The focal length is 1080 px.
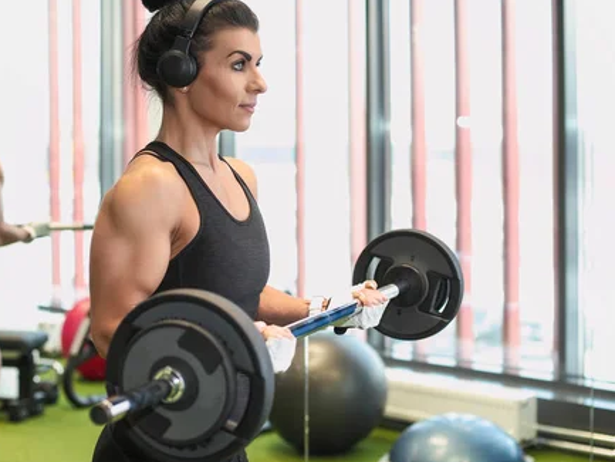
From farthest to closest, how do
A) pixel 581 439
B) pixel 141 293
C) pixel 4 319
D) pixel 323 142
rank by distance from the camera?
1. pixel 323 142
2. pixel 581 439
3. pixel 4 319
4. pixel 141 293

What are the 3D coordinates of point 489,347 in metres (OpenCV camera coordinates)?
(0.76, 0.48, 4.49)

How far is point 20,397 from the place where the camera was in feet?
9.55

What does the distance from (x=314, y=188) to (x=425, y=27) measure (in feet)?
2.95

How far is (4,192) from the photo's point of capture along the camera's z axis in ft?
8.90

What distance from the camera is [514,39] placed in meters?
4.49

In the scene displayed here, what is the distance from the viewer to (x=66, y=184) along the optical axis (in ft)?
9.41

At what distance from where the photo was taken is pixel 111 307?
1622 mm

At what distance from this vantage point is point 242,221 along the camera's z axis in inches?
69.7

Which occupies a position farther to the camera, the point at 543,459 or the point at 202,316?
the point at 543,459

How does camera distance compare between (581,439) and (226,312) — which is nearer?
(226,312)

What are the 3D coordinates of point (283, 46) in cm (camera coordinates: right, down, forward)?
(-8, -60, 349)

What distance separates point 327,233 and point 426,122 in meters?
0.75

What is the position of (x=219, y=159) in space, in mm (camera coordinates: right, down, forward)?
(-154, -124, 1886)

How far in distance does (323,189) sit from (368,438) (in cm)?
103

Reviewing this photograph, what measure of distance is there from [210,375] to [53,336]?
199cm

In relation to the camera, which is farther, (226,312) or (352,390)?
(352,390)

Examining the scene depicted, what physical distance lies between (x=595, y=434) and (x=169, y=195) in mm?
2261

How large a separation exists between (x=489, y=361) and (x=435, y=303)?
2378 mm

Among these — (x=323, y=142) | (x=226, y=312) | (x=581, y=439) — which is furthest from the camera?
(x=323, y=142)

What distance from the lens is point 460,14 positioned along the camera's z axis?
4616mm

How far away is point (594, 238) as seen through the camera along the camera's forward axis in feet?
12.8

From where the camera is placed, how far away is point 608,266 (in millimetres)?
3988
